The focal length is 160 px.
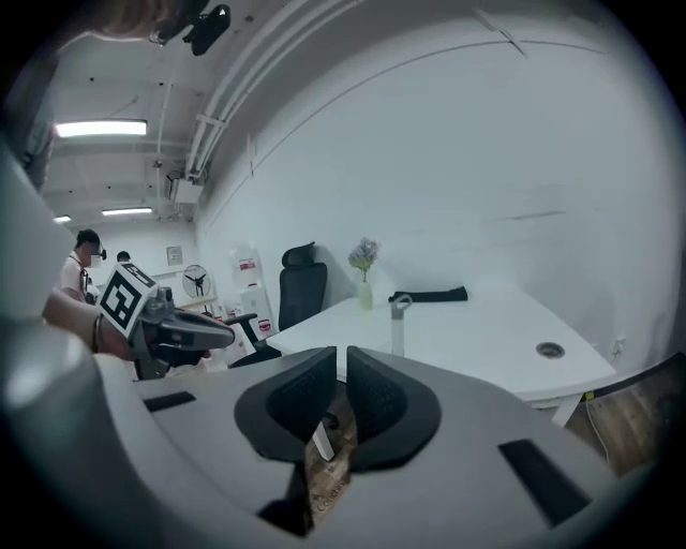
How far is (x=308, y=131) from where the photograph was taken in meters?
0.988

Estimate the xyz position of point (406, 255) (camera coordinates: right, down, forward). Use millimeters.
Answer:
(318, -87, 779)

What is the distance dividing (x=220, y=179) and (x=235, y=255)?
1865mm

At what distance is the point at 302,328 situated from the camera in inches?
23.80

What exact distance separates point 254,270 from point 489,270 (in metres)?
1.878

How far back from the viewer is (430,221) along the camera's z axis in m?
0.686

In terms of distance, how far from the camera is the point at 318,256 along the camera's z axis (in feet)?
3.666

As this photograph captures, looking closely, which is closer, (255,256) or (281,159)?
(281,159)

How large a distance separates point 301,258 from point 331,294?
320mm

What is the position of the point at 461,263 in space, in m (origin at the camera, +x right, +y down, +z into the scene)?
(0.530, -0.044, 0.635)

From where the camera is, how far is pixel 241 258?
1.499m

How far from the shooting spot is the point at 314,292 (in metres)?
0.991

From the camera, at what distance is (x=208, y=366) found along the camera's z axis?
1304 millimetres

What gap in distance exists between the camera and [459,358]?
0.276 meters

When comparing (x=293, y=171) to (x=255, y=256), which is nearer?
(x=293, y=171)

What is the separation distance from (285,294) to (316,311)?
37.4 cm

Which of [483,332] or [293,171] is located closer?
[483,332]

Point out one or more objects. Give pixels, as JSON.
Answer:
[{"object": "broom handle", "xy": [400, 322]}]
